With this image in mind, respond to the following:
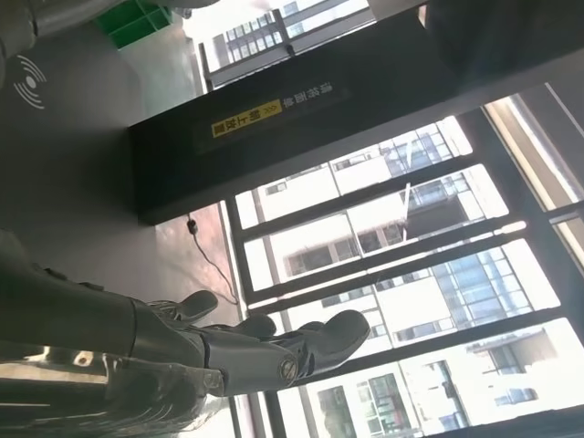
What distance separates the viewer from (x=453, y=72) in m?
0.439

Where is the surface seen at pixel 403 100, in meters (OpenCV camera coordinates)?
(0.120, -0.128, 0.438)

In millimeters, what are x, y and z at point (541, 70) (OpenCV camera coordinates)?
(257, -154, 427)

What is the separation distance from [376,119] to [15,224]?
14.01 inches

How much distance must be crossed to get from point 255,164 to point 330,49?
17.4cm

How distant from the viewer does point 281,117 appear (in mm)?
466

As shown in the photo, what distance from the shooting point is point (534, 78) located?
0.435 metres

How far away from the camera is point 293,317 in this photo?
2.972 metres

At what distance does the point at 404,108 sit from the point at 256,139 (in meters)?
0.167

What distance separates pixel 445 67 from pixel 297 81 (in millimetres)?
165

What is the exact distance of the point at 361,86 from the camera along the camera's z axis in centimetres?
45.7

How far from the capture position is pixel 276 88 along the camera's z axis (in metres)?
0.484

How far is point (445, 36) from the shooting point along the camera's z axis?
457 millimetres

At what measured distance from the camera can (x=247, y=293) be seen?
122.17 inches

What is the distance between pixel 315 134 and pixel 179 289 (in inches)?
10.96

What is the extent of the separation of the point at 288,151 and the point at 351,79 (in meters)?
0.112

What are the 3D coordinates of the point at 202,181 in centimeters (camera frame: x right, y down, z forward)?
(-10.7, -4.5, 45.9)

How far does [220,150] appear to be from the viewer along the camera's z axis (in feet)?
1.540
